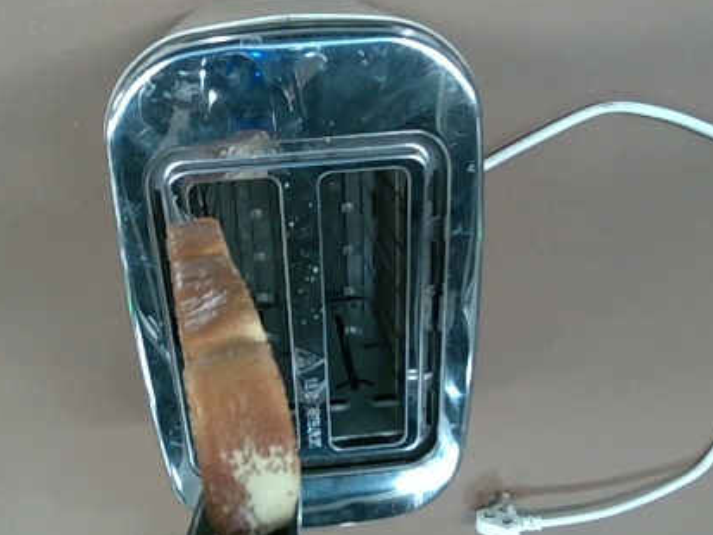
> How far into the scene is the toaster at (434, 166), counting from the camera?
Approximately 26.9 cm.
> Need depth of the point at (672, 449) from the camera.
59.8 cm or so.
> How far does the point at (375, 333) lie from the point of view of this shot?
It's roughly 37.1 cm from the lens.
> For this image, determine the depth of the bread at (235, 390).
The bread at (235, 390) sits about 13.4 cm away.
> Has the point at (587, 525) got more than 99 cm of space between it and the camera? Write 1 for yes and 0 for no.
0
